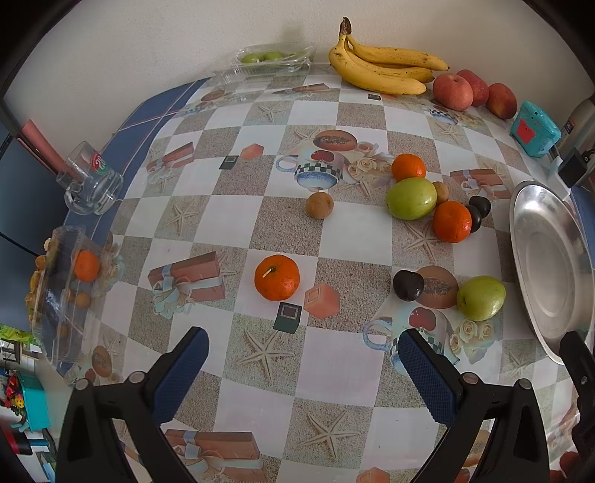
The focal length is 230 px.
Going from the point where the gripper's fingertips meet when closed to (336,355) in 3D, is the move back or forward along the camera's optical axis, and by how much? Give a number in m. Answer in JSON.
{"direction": "forward", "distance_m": 0.039}

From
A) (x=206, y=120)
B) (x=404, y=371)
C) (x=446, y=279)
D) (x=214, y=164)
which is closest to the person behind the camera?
(x=404, y=371)

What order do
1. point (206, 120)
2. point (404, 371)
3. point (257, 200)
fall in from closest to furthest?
point (404, 371)
point (257, 200)
point (206, 120)

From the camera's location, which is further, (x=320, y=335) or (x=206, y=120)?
(x=206, y=120)

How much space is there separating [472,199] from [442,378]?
0.685 ft

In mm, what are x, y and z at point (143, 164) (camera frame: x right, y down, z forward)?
(-263, -163, 290)

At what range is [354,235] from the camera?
204mm

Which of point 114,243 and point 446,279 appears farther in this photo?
point 114,243

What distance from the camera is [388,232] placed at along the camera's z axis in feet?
0.658

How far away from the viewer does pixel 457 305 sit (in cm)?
16.9

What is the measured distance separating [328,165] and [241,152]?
11.4cm

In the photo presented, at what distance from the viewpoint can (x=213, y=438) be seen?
150 mm

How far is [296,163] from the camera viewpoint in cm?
24.0

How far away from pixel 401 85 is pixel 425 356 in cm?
37.2

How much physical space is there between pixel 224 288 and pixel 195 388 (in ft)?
0.332

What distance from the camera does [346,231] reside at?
0.675ft

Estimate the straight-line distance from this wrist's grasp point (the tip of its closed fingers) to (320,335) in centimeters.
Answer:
5.4

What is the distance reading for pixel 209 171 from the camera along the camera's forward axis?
0.255m

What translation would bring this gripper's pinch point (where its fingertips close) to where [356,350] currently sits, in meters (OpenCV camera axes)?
(0.044, 0.036, 0.038)

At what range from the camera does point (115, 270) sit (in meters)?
0.227

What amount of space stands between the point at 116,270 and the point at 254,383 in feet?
0.750

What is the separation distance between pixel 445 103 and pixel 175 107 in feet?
1.700

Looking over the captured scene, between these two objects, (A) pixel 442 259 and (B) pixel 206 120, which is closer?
(A) pixel 442 259

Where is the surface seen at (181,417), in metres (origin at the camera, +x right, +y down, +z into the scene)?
(-0.115, 0.150, 0.160)

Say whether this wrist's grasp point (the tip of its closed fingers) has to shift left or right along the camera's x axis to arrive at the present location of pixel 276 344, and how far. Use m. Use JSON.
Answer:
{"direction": "left", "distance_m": 0.020}

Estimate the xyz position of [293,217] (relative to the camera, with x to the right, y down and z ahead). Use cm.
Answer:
(-0.8, -4.2, 21.7)

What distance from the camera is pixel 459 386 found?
58mm
